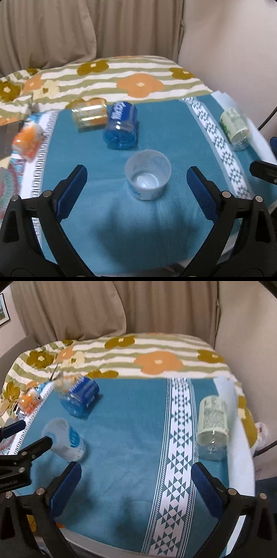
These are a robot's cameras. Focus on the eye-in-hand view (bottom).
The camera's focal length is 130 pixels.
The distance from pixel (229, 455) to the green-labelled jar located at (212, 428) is 58 mm.
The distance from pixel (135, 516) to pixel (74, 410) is 261 mm.
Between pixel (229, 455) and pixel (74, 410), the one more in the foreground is pixel (229, 455).
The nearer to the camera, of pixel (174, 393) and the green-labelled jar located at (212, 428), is the green-labelled jar located at (212, 428).
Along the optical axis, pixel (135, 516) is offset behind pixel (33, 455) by 51 mm.
